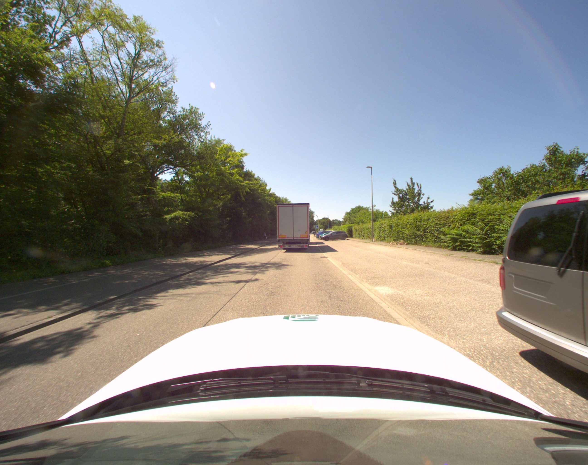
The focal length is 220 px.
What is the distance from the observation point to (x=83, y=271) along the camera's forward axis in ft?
28.6

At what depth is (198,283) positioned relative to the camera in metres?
7.00

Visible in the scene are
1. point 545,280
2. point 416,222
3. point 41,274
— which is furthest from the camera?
point 416,222

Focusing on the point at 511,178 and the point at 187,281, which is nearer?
the point at 187,281

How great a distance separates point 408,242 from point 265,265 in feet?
42.7

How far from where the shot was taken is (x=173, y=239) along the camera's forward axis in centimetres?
1951

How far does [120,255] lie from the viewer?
12150 mm

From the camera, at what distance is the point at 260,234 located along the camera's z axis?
170 feet

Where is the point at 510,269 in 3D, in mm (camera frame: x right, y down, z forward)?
(2355, 415, 2444)

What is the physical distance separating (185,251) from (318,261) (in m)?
11.8

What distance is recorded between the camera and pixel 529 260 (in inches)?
87.6

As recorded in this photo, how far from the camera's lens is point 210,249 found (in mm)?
20666

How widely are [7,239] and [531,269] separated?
1586cm

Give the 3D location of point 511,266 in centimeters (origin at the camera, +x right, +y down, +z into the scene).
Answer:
(239, 39, 246)

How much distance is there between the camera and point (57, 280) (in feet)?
23.5

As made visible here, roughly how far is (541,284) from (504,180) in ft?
41.2

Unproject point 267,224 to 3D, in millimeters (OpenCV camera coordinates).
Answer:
(-6737, -1489, 47779)

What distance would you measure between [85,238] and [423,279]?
51.1ft

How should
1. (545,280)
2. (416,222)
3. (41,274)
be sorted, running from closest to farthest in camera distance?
(545,280) < (41,274) < (416,222)

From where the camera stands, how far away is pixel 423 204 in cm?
2268

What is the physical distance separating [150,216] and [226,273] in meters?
10.1

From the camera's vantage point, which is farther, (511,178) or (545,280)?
(511,178)

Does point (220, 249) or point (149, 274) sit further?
point (220, 249)
